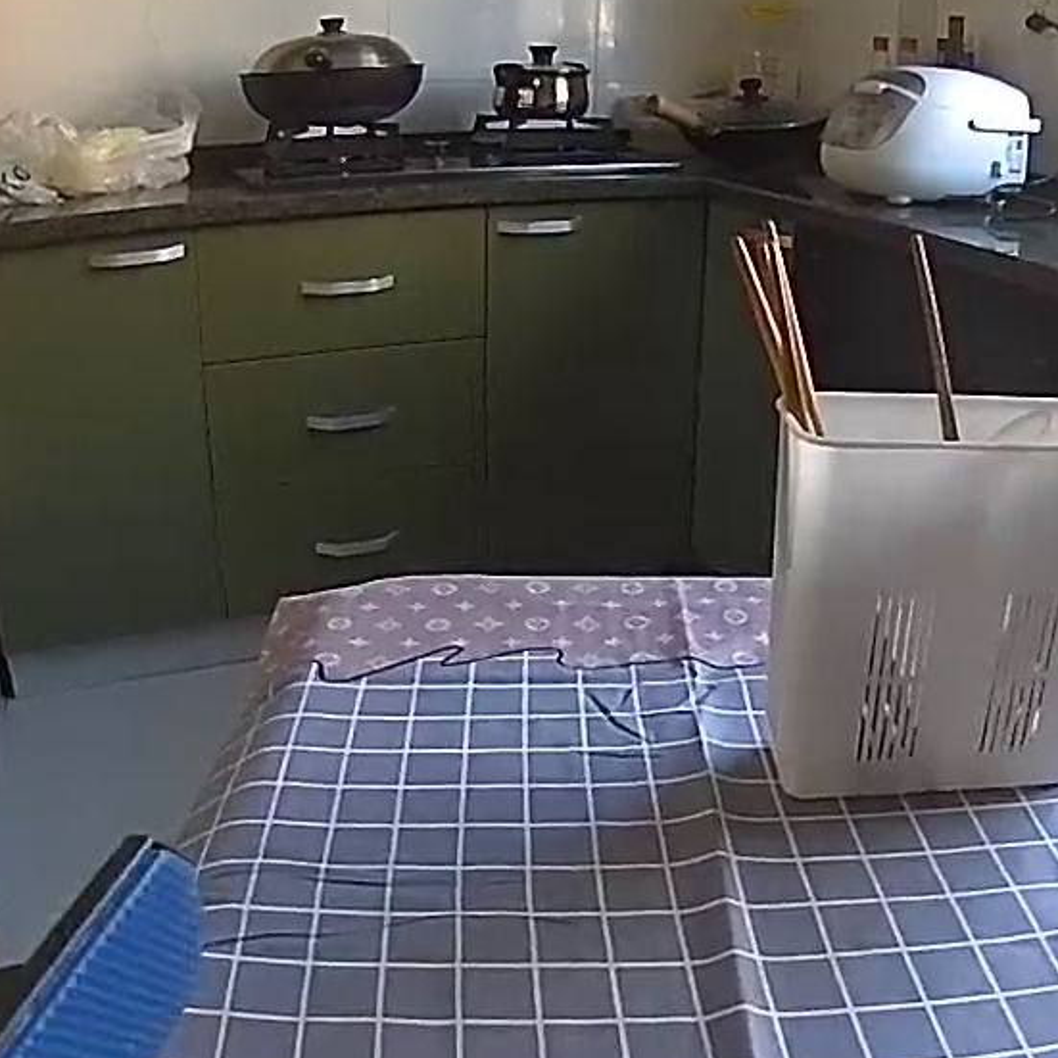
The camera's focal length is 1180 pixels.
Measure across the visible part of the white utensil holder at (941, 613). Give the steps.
Physical span ≈ 16.5 cm
Edge pixels: (954, 790), (965, 397)
Span in the image = √((965 - 954)² + (790 - 397)²) = 393 px
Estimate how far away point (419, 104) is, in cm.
222.9
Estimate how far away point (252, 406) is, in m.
1.780
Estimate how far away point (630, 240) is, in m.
1.963
